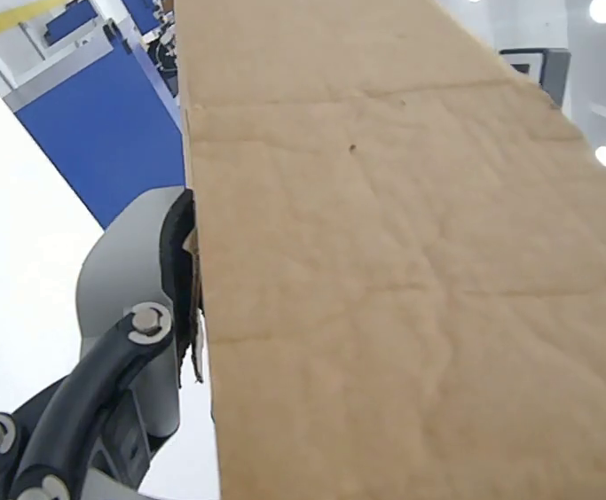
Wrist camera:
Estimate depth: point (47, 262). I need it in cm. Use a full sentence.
The distance between the lens and point (47, 262) is 46.1 cm.
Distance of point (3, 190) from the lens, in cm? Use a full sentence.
Seen from the camera, point (3, 190) lies at a depth of 43.0 cm.
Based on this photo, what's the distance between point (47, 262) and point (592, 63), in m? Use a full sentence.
The Euclidean distance from point (47, 262) to point (592, 63) measures 8.237 m.
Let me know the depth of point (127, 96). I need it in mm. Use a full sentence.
From where the picture was taken, point (127, 96) is about 1000 mm away.
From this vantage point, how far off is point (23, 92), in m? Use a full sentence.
The range from the camera to point (23, 92) is 1.095 m.
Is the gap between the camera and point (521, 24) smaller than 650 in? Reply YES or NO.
YES
